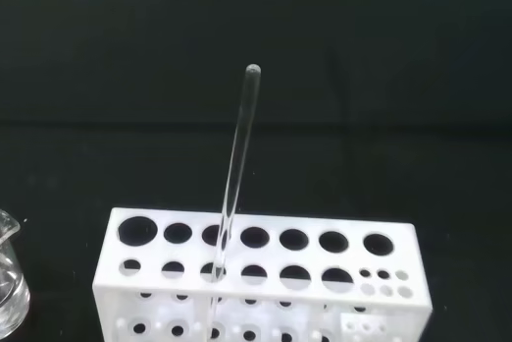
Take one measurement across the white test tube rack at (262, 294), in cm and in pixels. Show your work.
Physical span ~ 22.7 cm
Opposite edges: (94, 295), (430, 295)
Span in pixels = 430 - 94 = 336 px
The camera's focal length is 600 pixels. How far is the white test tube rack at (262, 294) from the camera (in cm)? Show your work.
Depth = focal length * physical span / span in pixels = 600 * 22.7 / 336 = 40.5 cm
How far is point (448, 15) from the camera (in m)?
0.82
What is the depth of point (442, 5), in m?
0.83
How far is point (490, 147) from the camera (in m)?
0.63
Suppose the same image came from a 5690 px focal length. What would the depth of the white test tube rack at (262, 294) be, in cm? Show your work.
Depth = focal length * physical span / span in pixels = 5690 * 22.7 / 336 = 384.4 cm
